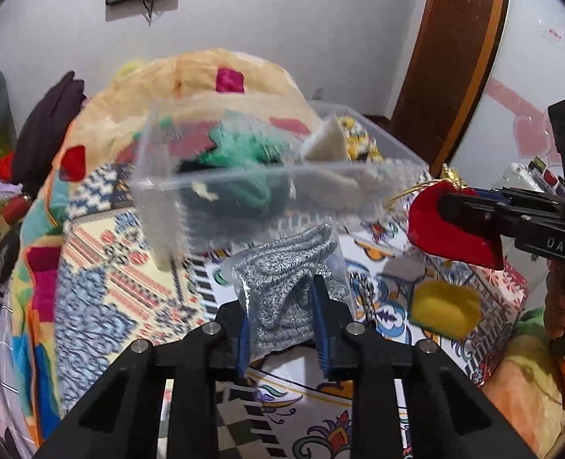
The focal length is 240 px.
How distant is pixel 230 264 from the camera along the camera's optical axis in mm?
113

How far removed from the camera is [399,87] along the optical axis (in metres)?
1.78

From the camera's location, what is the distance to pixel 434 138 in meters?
1.62

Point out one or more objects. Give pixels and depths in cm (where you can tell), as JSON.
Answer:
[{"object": "patterned bedspread", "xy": [128, 275], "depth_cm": 15.3}, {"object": "clear bin", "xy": [269, 193]}, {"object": "bagged grey knit", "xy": [284, 283], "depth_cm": 11.5}, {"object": "red pouch", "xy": [441, 232], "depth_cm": 12.9}, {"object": "yellow pouch", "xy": [445, 306], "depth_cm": 14.7}]

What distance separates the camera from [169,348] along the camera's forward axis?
0.235 feet

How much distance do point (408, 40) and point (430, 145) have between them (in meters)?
1.00

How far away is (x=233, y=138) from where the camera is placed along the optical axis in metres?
0.19

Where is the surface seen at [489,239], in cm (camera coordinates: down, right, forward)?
(0.7, 13.2, 11.1)

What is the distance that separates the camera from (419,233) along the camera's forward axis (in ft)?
0.43

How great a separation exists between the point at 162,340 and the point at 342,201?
0.17 meters

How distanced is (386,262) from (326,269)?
0.347ft

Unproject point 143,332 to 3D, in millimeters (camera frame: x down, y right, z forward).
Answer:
(68, -91, 129)

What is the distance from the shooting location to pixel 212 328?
0.08m

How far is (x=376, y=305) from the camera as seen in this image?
174mm

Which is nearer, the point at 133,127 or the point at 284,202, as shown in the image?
the point at 284,202

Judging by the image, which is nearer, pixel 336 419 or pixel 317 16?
pixel 336 419

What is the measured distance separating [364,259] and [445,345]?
0.11 metres

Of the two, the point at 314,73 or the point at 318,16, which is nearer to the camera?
the point at 318,16
